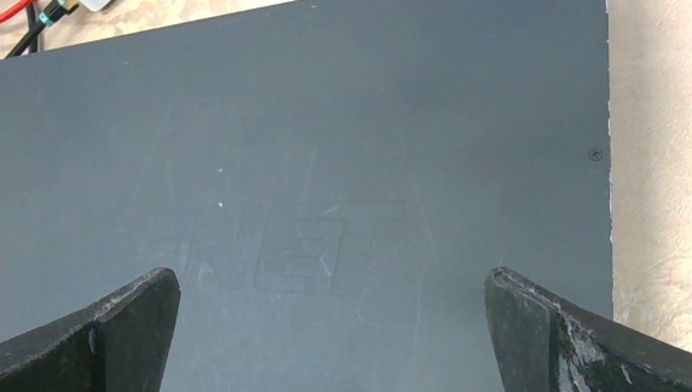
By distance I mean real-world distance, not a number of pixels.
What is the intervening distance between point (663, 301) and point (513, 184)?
91 millimetres

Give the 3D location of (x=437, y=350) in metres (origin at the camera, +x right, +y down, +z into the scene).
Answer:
(0.041, 0.070, 0.236)

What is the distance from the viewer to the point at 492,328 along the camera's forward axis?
0.467 feet

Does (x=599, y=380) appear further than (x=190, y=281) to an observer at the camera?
No

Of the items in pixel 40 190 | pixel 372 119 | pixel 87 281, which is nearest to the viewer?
pixel 372 119

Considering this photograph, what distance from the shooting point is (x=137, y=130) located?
335mm

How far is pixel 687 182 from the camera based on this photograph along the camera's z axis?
0.819 ft

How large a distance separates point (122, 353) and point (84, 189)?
0.886ft

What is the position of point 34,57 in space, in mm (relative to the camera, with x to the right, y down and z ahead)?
(-232, -103, 389)

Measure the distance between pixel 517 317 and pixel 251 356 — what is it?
18.3cm

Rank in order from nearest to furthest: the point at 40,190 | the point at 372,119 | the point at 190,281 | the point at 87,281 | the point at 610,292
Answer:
the point at 610,292 < the point at 372,119 < the point at 190,281 < the point at 87,281 < the point at 40,190

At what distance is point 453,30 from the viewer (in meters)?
0.263

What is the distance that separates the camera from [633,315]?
246mm

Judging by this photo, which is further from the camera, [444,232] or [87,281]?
[87,281]

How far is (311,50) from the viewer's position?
0.294 m

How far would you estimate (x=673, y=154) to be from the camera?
25.4 cm

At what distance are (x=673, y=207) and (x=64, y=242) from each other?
355 mm

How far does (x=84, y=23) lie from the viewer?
44.4cm

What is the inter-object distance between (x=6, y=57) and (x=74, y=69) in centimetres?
11.3

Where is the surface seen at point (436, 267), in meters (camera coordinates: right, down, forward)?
(0.042, 0.034, 0.243)

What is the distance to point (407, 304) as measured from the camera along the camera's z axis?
245 mm

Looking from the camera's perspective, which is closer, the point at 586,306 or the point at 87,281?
the point at 586,306

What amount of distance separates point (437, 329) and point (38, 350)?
0.182 meters
